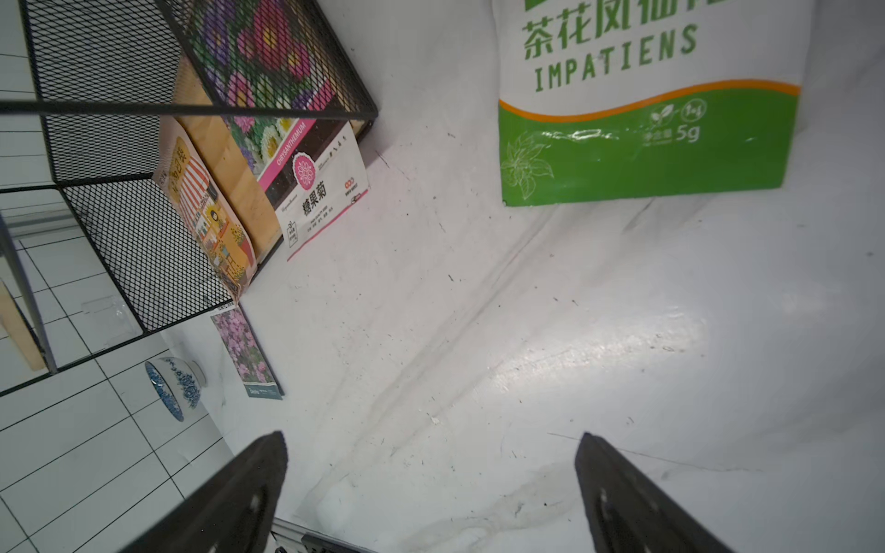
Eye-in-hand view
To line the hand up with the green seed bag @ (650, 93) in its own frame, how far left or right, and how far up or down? 0.087 m right and 0.094 m up
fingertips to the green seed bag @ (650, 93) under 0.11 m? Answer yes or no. no
